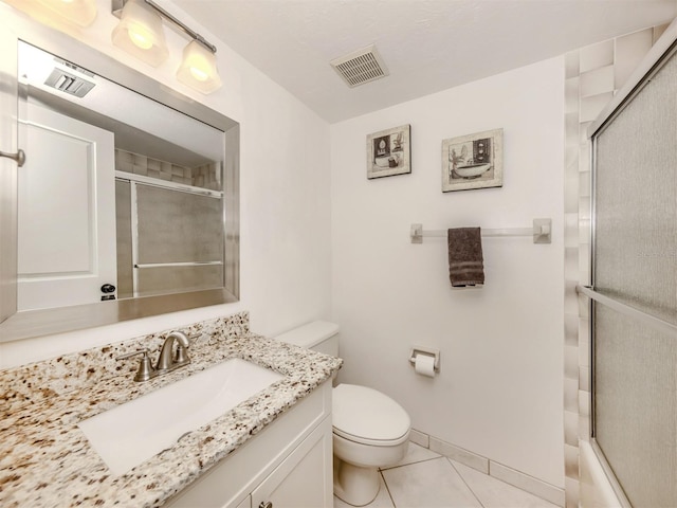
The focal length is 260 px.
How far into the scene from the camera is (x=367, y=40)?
118 cm

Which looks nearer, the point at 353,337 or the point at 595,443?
the point at 595,443

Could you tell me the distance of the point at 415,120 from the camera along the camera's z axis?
5.34ft

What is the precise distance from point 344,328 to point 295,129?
1368 mm

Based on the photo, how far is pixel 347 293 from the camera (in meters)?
1.90

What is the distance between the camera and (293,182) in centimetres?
159

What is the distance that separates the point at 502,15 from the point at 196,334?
1.78 metres

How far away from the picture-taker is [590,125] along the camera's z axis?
118 centimetres

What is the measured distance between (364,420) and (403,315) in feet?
2.16

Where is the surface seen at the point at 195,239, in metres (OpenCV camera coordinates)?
(-0.60, -0.06, 1.11)

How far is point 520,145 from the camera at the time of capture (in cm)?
136

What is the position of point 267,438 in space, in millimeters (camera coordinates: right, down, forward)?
(-191, 493, 706)

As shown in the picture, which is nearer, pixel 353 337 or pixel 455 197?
pixel 455 197

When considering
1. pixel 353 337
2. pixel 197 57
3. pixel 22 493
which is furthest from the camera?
pixel 353 337

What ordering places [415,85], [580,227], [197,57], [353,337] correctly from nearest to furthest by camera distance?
[197,57], [580,227], [415,85], [353,337]

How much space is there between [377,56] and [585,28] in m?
0.87

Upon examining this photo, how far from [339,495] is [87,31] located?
82.5 inches

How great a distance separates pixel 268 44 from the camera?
1211mm

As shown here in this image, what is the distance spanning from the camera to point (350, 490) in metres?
1.29

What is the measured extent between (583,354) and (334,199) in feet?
5.32

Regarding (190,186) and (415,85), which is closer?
(190,186)

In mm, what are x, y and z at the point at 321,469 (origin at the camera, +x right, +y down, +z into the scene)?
(-62, 765, 939)

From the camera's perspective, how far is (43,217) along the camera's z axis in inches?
29.3
